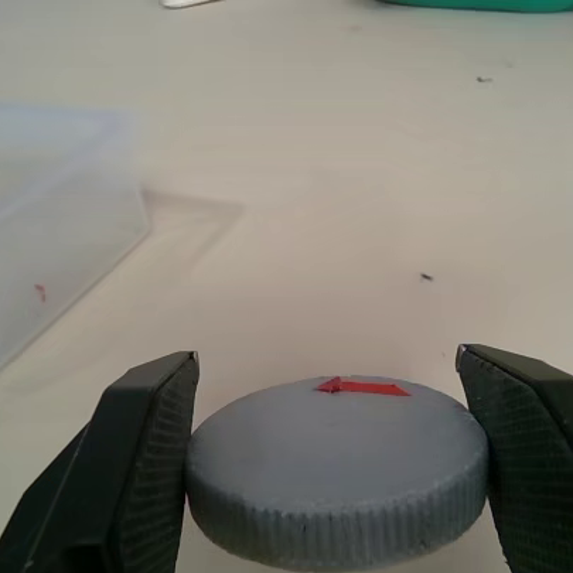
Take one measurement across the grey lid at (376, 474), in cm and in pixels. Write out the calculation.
Real size ~ 4.3 cm
Edges: (187, 474), (487, 474)
Size in the image = 487 - 187 = 300 px
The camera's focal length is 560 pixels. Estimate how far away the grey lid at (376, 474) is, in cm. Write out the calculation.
Depth = focal length * real size / size in the image = 560 * 4.3 / 300 = 8.0 cm
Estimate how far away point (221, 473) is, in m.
0.079
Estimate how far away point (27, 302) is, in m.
0.193
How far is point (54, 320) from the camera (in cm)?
20.4
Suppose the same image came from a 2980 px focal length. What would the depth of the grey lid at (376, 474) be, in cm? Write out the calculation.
Depth = focal length * real size / size in the image = 2980 * 4.3 / 300 = 42.7 cm
